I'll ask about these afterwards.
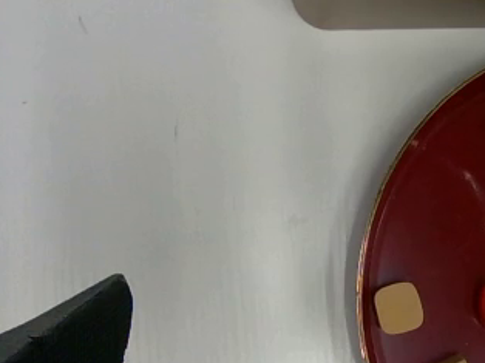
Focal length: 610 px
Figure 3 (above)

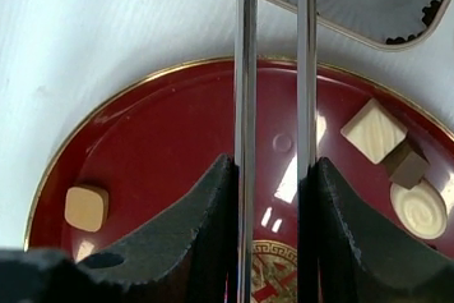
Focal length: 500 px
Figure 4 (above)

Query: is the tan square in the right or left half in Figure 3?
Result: right
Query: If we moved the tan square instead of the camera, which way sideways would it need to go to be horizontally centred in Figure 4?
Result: left
